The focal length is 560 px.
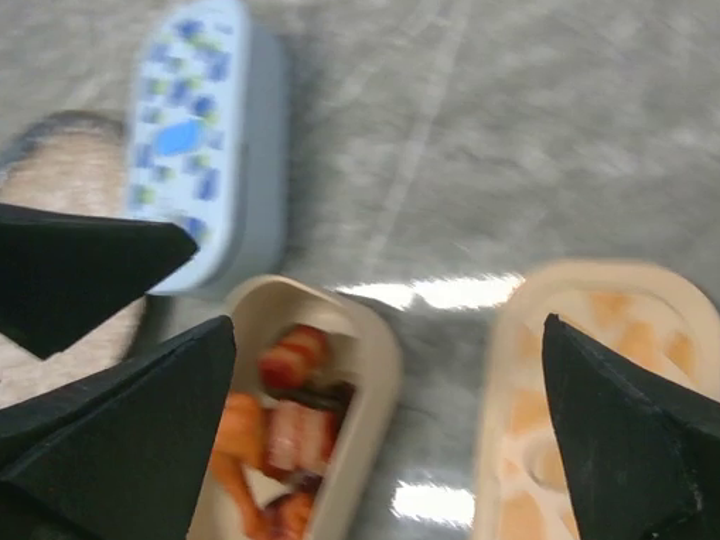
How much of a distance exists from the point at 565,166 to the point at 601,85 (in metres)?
0.04

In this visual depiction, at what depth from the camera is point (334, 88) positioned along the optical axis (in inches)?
14.20

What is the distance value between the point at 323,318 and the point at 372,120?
124 mm

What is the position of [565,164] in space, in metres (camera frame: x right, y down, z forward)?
(0.104, -0.053, 0.273)

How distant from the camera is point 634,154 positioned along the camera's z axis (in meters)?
0.26

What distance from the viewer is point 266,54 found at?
348mm

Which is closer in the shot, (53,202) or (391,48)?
(391,48)

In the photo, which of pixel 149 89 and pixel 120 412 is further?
pixel 149 89

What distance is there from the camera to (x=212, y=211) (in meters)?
0.32

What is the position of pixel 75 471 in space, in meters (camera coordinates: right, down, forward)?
(-0.041, 0.029, 0.084)

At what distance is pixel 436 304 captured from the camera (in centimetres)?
29.9

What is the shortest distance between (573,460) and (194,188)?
10.76 inches

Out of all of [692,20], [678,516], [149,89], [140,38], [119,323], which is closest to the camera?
[678,516]

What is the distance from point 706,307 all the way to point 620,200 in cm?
6.4

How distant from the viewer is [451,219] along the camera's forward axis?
11.88 inches

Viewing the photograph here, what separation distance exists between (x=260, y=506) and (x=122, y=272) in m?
0.19

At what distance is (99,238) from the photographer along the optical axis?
188mm

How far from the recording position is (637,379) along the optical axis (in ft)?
0.31

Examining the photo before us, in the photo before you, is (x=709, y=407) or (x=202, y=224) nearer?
(x=709, y=407)

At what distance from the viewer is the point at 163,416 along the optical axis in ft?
0.37

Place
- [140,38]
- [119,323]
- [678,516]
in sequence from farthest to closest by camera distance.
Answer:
[140,38] → [119,323] → [678,516]

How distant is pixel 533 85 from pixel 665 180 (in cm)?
8.6

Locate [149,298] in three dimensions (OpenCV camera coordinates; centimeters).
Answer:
(-15.0, 2.1, 41.0)
